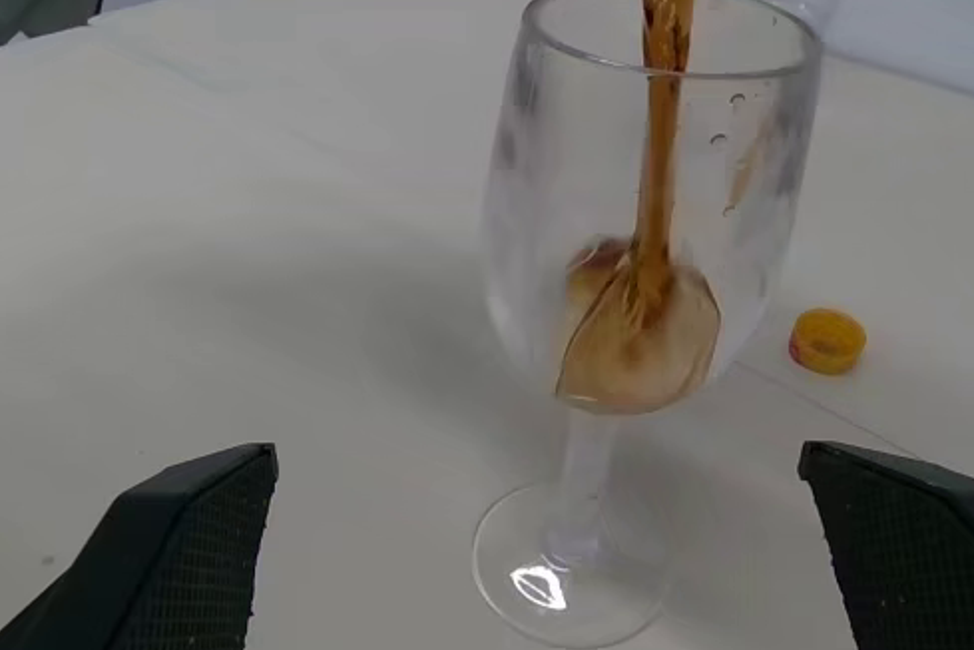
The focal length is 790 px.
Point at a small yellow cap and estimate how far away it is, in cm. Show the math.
Position in the image: (827, 339)
Opposite edges: (791, 329), (861, 353)
Apparent size = √((861 - 791)² + (353 - 329)²) = 74 px
Real size ≈ 3.0 cm
Depth = focal length × real size / apparent size = 790 × 3.0 / 74 = 32.0 cm
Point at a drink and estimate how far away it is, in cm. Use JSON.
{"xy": [654, 152], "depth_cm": 14.2}
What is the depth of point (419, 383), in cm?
32.9
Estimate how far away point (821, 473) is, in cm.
9.9
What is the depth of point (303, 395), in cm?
32.4
